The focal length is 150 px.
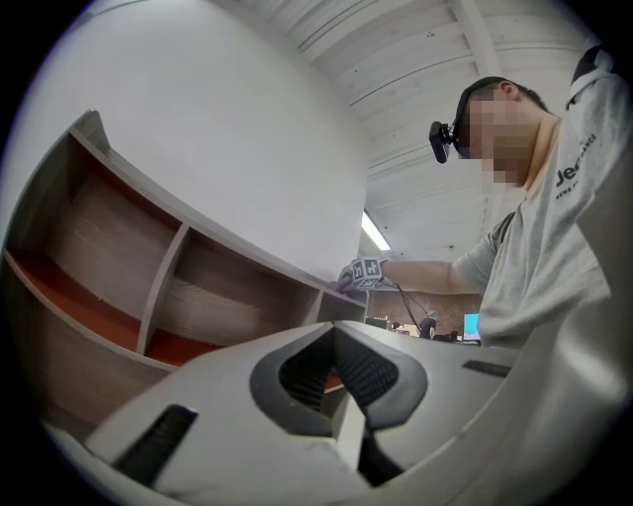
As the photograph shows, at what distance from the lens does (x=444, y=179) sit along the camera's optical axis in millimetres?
1361

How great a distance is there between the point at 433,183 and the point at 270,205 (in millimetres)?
1972

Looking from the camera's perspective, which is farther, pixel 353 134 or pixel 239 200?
pixel 353 134

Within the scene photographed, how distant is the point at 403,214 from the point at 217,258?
7.958 feet

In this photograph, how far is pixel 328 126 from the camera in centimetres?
74.4

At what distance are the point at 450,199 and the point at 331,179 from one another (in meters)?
1.908

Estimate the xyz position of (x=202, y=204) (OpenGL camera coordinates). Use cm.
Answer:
(-29.0, 11.6, -30.4)

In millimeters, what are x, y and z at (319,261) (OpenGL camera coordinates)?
(0, -42, -586)

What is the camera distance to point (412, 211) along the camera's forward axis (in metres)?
1.995

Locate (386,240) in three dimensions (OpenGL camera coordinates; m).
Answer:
(1.020, 0.157, -2.184)

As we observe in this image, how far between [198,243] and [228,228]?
0.090m

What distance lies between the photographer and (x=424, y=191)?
63.77 inches

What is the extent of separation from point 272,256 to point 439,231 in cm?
281.8

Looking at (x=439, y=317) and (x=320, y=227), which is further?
(x=439, y=317)

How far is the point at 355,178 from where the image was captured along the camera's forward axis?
898 millimetres

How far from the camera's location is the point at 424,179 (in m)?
1.476

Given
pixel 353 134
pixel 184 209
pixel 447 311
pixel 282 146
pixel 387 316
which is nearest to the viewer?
pixel 184 209

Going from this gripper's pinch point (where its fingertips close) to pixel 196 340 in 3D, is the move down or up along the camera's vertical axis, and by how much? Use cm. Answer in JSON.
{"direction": "down", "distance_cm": 15.2}

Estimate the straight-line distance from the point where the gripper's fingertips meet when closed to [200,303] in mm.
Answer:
337

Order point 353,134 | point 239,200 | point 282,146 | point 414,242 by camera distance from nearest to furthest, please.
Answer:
point 239,200 → point 282,146 → point 353,134 → point 414,242

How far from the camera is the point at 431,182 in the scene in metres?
1.469

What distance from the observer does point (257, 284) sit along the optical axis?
0.388 metres

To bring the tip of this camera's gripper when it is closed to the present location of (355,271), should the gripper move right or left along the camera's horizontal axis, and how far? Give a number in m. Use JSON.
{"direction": "right", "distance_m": 0.100}

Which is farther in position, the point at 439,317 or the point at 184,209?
the point at 439,317

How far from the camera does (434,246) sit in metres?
2.555

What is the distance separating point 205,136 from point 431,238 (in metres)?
3.163

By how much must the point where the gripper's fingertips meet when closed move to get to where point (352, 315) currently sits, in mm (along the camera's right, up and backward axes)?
(115, -192, -418)
